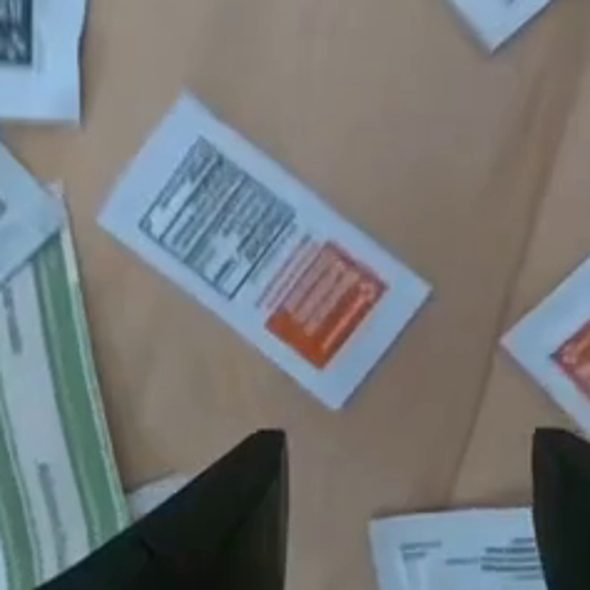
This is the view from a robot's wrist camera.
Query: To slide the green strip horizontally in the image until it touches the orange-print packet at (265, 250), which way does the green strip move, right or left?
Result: right
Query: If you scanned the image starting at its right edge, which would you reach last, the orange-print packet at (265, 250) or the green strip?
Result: the green strip
